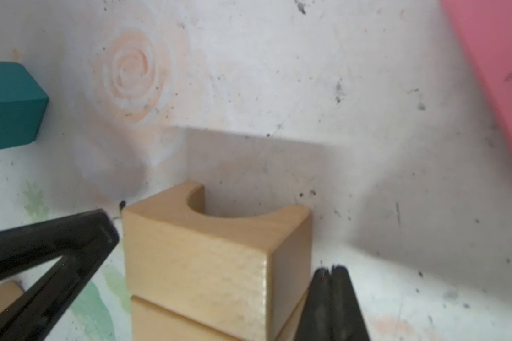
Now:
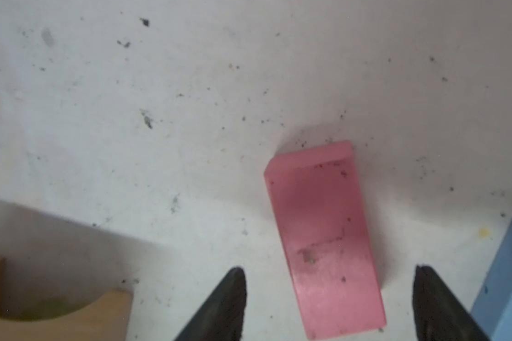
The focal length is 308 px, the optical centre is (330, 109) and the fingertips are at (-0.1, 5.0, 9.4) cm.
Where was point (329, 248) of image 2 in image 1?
out of view
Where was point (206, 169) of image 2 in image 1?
[365, 40]
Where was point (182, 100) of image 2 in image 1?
out of view
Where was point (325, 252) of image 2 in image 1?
out of view
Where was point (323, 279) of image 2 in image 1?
out of view
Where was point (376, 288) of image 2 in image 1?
out of view
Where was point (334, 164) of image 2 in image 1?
out of view
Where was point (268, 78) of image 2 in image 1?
out of view
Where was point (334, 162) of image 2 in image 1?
out of view
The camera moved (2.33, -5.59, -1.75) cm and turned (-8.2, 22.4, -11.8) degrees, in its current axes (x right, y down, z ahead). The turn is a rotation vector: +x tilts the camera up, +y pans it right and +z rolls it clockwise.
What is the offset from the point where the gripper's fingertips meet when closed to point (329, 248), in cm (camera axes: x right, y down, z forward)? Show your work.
In image 1: out of view, so can't triangulate
Estimated depth: about 10.0 cm
Right of the camera: about 0.0 cm
Down from the camera: about 4.2 cm
From the fingertips = (right, down, depth) - fingertips = (0.0, 4.2, 10.0) - (-0.1, 5.0, 9.4) = (0.1, -0.8, 0.6) cm
Between the fingers? maybe
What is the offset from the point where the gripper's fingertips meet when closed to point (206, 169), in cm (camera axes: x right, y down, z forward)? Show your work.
In image 1: (365, 40)
Lens distortion: small
With the camera's turn undone = (365, 40) rotated by (8.2, -22.4, 11.8) degrees = (261, -14)
Disparity in y = -14 - 169 = -183 px
Pixels from centre = -14 - 109 = -123 px
Depth = (focal length * move down - pixels from centre * move ahead) / disparity = (308 * (-5.59) - (-123) * (-1.75)) / (-183) = (-1721.72 - 215.25) / (-183) = -1936.97 / (-183) = 10.6 cm
Right of the camera: about -4.2 cm
Down from the camera: about 1.9 cm
From the fingertips = (right, down, depth) - fingertips = (-4.2, 1.9, 10.6) - (-0.1, 5.0, 9.4) = (-4.1, -3.1, 1.2) cm
Between the fingers? no
